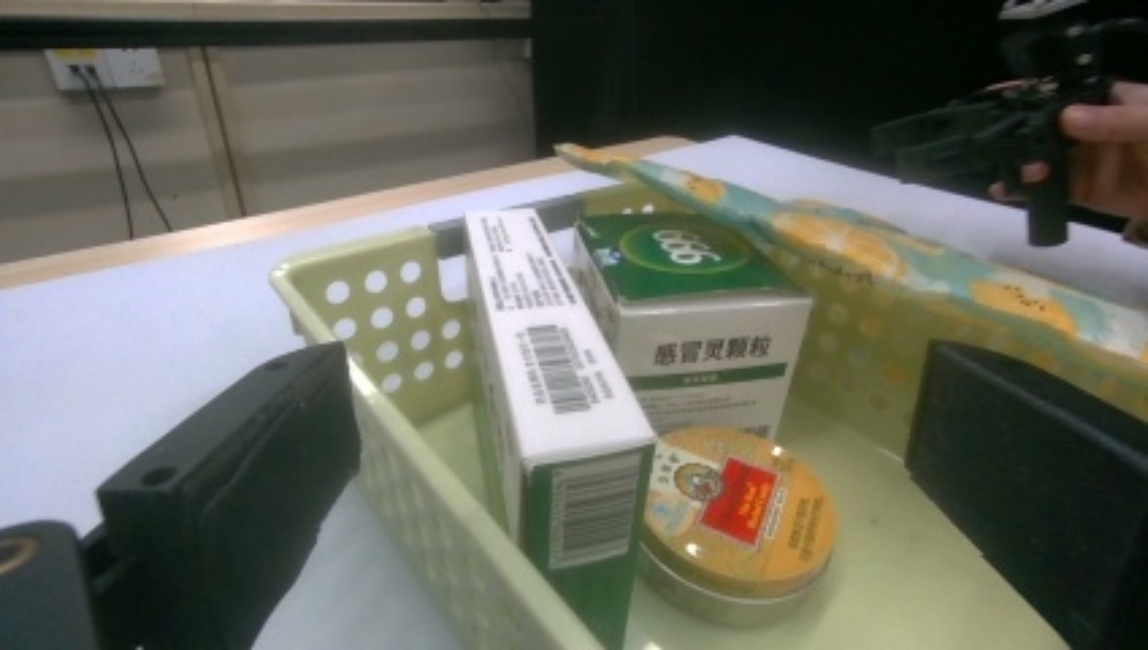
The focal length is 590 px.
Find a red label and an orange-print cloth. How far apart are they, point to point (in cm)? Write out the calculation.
Red label: pixel (732, 524), depth ≈ 19.4 cm
Orange-print cloth: pixel (878, 264), depth ≈ 20.4 cm
Gap in the image plane ≈ 10.2 cm
Depth gap = 20.4 - 19.4 = 1.0 cm
Total distance = √(gap in the image plane² + depth gap²) = √(10.2² + 1.0²) = 10.2 cm
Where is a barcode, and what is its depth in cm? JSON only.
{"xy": [561, 394], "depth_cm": 13.4}
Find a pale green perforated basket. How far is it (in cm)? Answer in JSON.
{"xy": [366, 288], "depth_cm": 22.8}
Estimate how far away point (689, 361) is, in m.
0.222
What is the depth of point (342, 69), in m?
1.452
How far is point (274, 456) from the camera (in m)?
0.068
